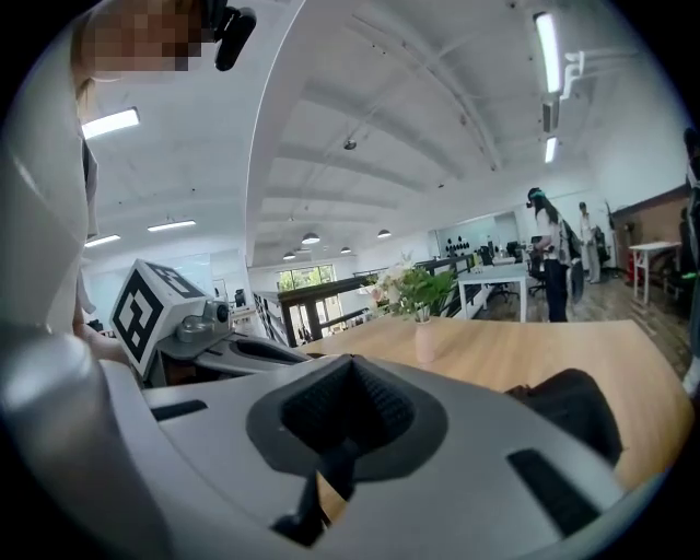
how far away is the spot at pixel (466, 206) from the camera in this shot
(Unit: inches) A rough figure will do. 181in
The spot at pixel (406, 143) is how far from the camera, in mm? 2850mm
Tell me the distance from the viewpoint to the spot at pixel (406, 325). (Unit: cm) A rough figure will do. 77cm
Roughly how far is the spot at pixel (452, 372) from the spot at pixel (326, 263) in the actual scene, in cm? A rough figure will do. 581cm
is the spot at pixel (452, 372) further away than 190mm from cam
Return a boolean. True
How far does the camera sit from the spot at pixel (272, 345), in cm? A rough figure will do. 15cm
